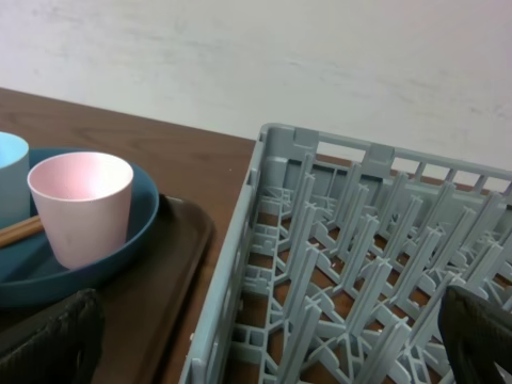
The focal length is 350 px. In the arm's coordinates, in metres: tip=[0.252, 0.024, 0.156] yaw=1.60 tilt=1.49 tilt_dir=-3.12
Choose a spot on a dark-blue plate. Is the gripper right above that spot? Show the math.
Dark-blue plate: at (43, 282)
Going straight down, the gripper lands: below the image
Offset right in the image ≈ -0.133 m
Offset up in the image ≈ 0.102 m
Image right, in the arm's axes = (cos(yaw), sin(yaw)) = (cos(1.60), sin(1.60)) = (-0.029, 1.000)
Image up, in the arm's axes = (-sin(yaw), cos(yaw)) = (-1.000, -0.029)
Move = offset right × image right + offset up × image up = -0.133 × (-0.029, 1.000) + 0.102 × (-1.000, -0.029) = (-0.098, -0.136) m
New position = tip + move = (0.252, 0.024) + (-0.098, -0.136) = (0.154, -0.112) m
Distance to move = √((-0.098)² + (-0.136)²) = 0.168 m
Lined up (within 0.02 m)? 0.168 ≥ 0.02, so no
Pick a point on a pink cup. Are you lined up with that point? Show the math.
Pink cup: at (80, 180)
Going straight down, the gripper lands: below the image
Offset right in the image ≈ -0.152 m
Offset up in the image ≈ 0.201 m
Image right, in the arm's axes = (cos(yaw), sin(yaw)) = (cos(1.60), sin(1.60)) = (-0.029, 1.000)
Image up, in the arm's axes = (-sin(yaw), cos(yaw)) = (-1.000, -0.029)
Move = offset right × image right + offset up × image up = -0.152 × (-0.029, 1.000) + 0.201 × (-1.000, -0.029) = (-0.197, -0.158) m
New position = tip + move = (0.252, 0.024) + (-0.197, -0.158) = (0.055, -0.134) m
Distance to move = √((-0.197)² + (-0.158)²) = 0.253 m
Lined up (within 0.02 m)? 0.253 ≥ 0.02, so no
